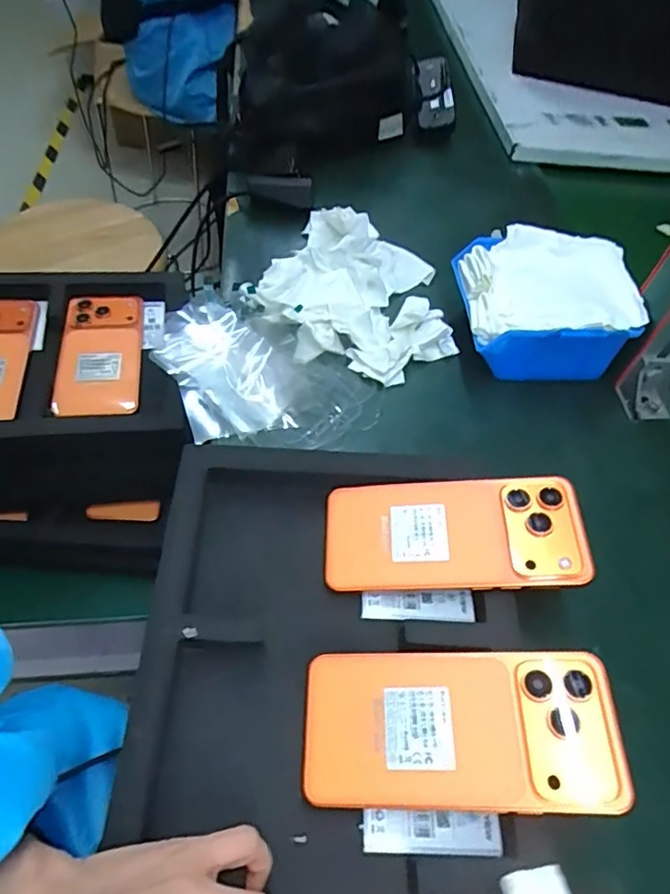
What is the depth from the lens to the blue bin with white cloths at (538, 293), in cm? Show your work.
Edges: (462, 301), (644, 301)
Real size across the view ≈ 16.3 cm
Size in the image = 644 - 462 = 182 px
Focal length ≈ 560 px
Depth = focal length * real size / size in the image = 560 * 16.3 / 182 = 50.2 cm
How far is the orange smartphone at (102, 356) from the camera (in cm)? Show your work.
Edges: (96, 297), (96, 416)
Real size across the view ≈ 12.0 cm
Size in the image = 416 - 297 = 119 px
Depth = focal length * real size / size in the image = 560 * 12.0 / 119 = 56.5 cm
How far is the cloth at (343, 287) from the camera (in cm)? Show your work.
Edges: (303, 231), (457, 354)
Real size across the view ≈ 18.6 cm
Size in the image = sqrt((457 - 303)^2 + (354 - 231)^2) = 197 px
Depth = focal length * real size / size in the image = 560 * 18.6 / 197 = 52.9 cm
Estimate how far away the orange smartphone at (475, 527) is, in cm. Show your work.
Edges: (325, 542), (585, 530)
Real size across the view ≈ 17.0 cm
Size in the image = sqrt((585 - 325)^2 + (542 - 530)^2) = 260 px
Depth = focal length * real size / size in the image = 560 * 17.0 / 260 = 36.6 cm
